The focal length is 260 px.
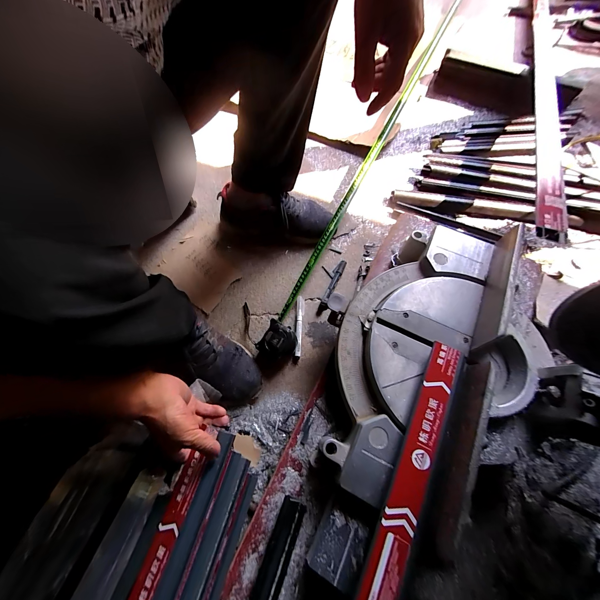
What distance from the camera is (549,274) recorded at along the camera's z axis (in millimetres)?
560

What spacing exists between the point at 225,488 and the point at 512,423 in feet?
1.384

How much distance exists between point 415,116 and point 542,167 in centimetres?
45.6

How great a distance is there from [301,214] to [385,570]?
0.577 meters

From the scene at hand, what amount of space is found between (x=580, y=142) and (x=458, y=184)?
355 millimetres

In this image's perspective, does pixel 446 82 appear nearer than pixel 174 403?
No

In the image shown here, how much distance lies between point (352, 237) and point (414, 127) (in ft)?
1.409

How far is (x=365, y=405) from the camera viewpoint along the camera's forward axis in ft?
1.314

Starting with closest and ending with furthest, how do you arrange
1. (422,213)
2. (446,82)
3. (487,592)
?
(487,592) < (422,213) < (446,82)

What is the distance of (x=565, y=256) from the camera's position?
0.592 metres

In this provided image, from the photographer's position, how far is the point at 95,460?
15.06 inches

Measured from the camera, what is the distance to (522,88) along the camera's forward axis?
0.651 meters

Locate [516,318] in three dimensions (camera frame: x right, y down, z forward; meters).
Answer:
(0.354, 0.031, 0.432)

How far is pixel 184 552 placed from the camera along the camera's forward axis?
357 mm

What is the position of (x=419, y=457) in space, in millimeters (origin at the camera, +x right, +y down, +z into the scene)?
(151, 200, 334)

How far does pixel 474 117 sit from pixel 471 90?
0.340 ft

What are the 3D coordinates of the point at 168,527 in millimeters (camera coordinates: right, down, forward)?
(-184, 318, 369)

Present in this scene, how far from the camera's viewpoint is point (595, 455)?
41.3cm

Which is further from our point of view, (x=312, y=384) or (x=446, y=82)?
(x=446, y=82)

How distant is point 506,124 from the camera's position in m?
0.686

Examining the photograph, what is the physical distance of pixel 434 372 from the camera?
379 mm

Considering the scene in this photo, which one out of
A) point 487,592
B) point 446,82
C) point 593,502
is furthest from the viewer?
point 446,82

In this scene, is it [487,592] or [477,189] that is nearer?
[487,592]
